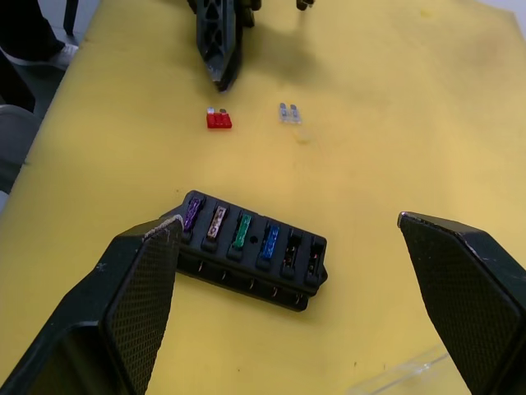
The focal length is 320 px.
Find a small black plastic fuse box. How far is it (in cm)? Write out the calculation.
Location: (243, 251)
Endpoints: (231, 289), (258, 215)
Span in the image = √((258 - 231)² + (289 - 215)²) = 79 px
Actual span ≈ 4.7 cm
Distance from the camera = focal length × actual span / span in the image = 320 × 4.7 / 79 = 19.0 cm
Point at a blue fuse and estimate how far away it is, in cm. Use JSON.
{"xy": [269, 244], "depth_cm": 18.7}
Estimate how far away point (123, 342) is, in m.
0.06
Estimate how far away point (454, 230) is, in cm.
7.7
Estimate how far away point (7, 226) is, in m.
0.17
